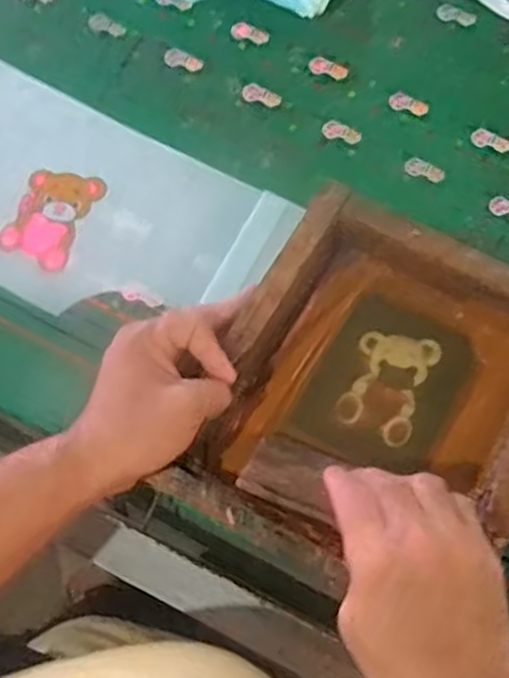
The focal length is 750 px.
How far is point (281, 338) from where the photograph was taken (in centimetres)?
57.8

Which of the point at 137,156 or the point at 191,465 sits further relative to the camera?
the point at 137,156

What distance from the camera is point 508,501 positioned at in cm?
49.8

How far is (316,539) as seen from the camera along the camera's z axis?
1.627 feet

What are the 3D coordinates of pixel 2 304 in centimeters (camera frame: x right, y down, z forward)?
(-20.1, -2.8, 61.4)

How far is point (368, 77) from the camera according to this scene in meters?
0.65

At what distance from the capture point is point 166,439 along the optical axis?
1.597 feet

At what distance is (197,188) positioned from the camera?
24.72 inches

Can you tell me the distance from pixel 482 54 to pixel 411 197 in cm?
15.6

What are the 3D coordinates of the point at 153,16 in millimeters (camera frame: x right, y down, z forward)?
(-89, -287, 674)

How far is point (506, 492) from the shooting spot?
1.640 feet

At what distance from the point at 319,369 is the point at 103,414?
0.18 m

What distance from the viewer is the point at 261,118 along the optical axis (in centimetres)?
64.3

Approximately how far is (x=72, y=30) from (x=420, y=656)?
58.3cm

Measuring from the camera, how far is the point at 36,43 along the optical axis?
0.67 meters

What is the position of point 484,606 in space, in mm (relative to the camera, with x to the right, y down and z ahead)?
(123, 143, 390)

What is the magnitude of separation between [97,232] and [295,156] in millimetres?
175

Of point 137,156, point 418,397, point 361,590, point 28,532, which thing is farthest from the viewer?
point 137,156

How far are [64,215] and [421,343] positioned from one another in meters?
0.31

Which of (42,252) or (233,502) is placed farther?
(42,252)

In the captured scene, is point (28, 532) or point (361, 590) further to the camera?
point (28, 532)

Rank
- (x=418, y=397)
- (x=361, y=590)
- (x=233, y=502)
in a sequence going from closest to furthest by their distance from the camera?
(x=361, y=590), (x=233, y=502), (x=418, y=397)

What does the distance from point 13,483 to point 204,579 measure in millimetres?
168
